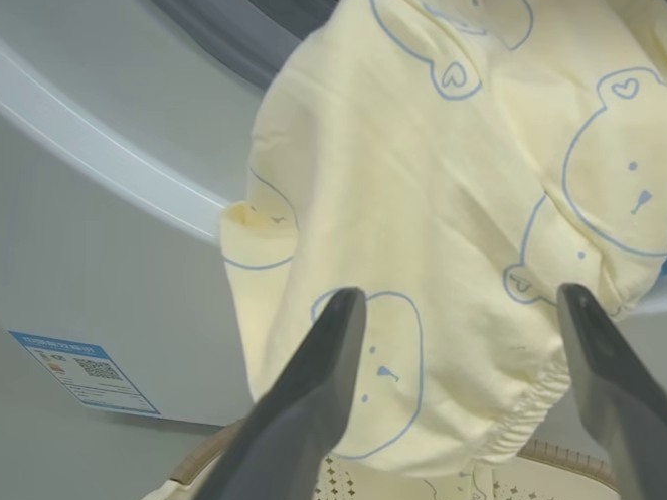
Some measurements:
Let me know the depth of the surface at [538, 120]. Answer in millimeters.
Close to 165 mm.
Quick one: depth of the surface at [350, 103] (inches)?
Somewhere near 7 in.
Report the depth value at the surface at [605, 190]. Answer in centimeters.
Roughly 17 cm.
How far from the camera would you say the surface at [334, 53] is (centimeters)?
Depth: 17 cm.
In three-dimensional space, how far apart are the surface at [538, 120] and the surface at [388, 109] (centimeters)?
5 cm or so.
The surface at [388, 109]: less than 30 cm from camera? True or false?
true
